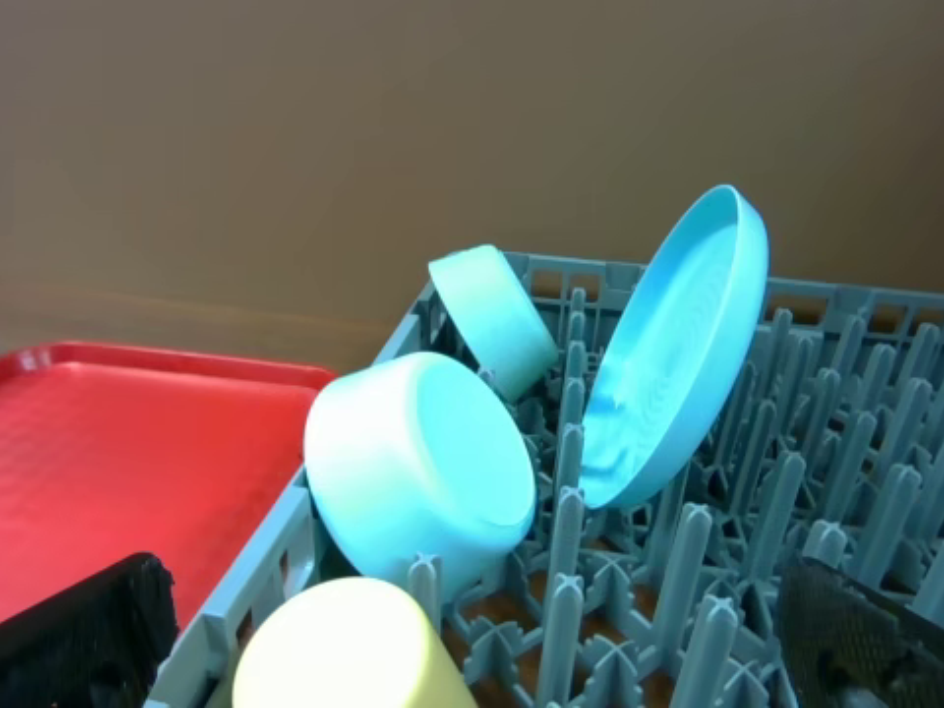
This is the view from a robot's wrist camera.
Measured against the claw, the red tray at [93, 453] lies left.
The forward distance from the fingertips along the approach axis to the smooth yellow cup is 55 millimetres.
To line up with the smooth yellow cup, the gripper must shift left.
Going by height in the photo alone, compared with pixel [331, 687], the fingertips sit higher.
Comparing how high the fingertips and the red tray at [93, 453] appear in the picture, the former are lower.
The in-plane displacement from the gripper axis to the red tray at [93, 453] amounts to 262 millimetres left and 171 millimetres down.
